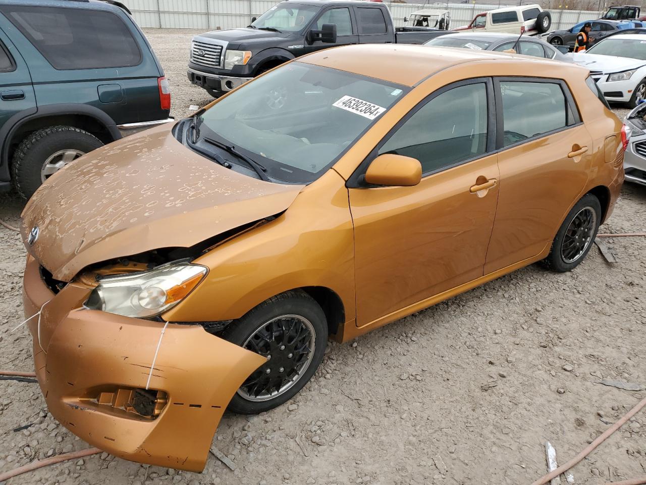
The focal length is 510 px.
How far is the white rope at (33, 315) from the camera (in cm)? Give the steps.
Endpoints: (11, 332), (49, 300)
Actual size ≈ 22.2 cm
Apparent size = √((49 − 11)² + (332 − 300)²) = 50 px
Depth = focal length × actual size / apparent size = 510 × 22.2 / 50 = 226.4 cm
